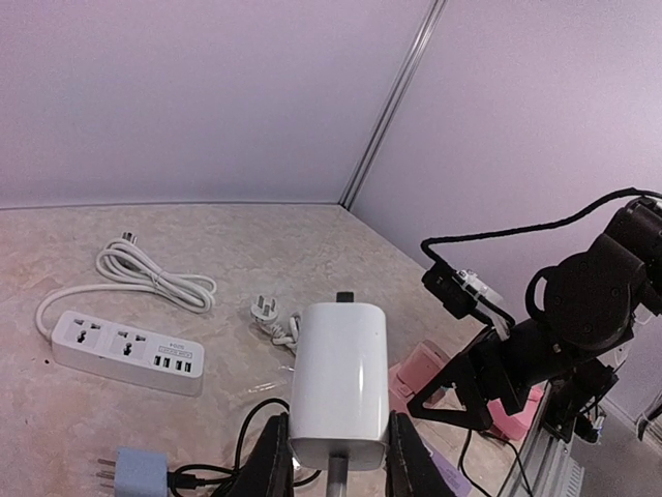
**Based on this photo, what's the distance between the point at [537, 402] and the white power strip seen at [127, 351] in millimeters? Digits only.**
576

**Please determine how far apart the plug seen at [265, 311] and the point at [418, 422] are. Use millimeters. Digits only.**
241

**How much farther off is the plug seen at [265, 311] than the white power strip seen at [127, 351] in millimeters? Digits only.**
133

